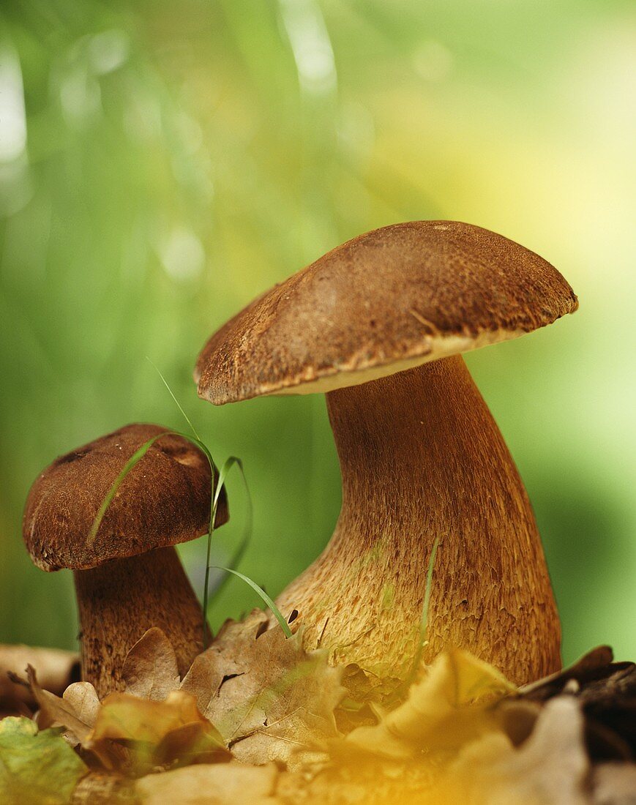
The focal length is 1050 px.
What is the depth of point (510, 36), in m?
0.37
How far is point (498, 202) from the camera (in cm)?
38.3
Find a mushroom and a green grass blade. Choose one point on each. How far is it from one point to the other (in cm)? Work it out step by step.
Mushroom: pixel (408, 443), depth: about 30.5 cm
Green grass blade: pixel (212, 518), depth: about 31.6 cm
Offset in the image plane: about 6.2 cm
Depth offset = 31.6 - 30.5 = 1.1 cm
Total distance = sqrt(offset in the image plane^2 + depth offset^2) = sqrt(6.2^2 + 1.1^2) = 6.3 cm
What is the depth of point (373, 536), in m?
0.31
